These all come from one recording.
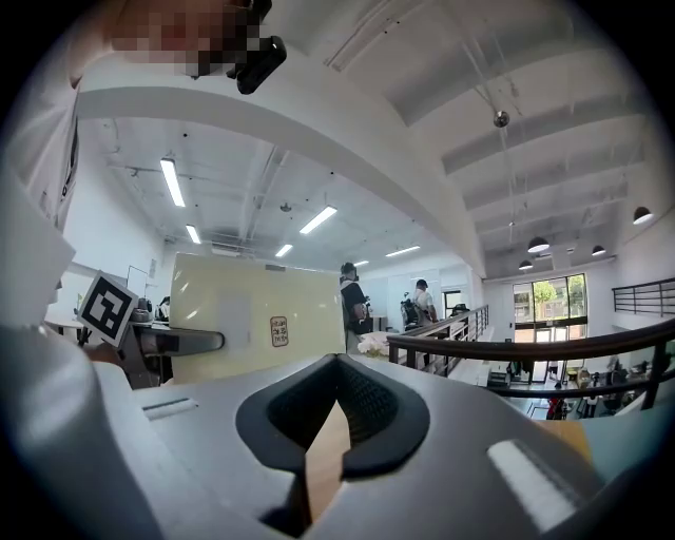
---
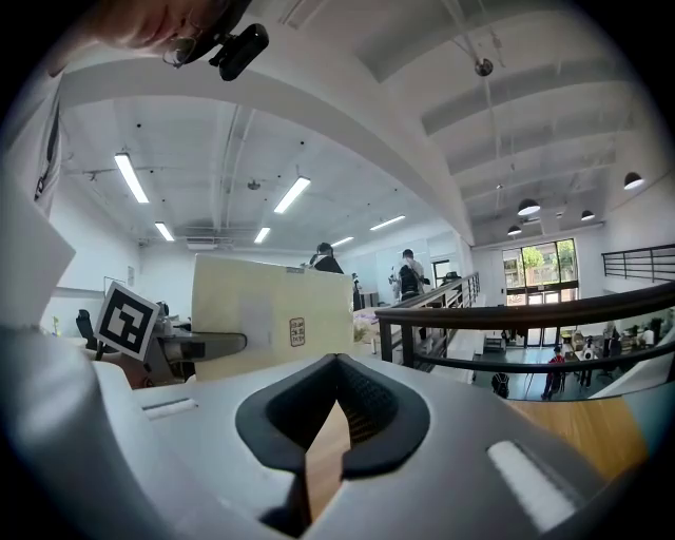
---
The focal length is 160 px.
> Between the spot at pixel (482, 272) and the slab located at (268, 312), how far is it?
Somewhere around 7.56 meters.
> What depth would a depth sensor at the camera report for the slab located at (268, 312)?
About 0.23 meters.
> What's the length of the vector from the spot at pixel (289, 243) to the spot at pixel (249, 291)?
Roughly 6.25 meters.
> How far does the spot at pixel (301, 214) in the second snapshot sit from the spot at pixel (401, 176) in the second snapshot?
About 4.06 meters apart.
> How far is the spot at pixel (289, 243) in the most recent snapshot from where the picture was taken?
Depth: 6.08 meters.
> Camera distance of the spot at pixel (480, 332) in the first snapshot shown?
Roughly 3.59 meters from the viewpoint.
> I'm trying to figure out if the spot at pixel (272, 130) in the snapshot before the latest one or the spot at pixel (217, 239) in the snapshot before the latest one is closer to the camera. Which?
It looks like the spot at pixel (272, 130) in the snapshot before the latest one is nearer.
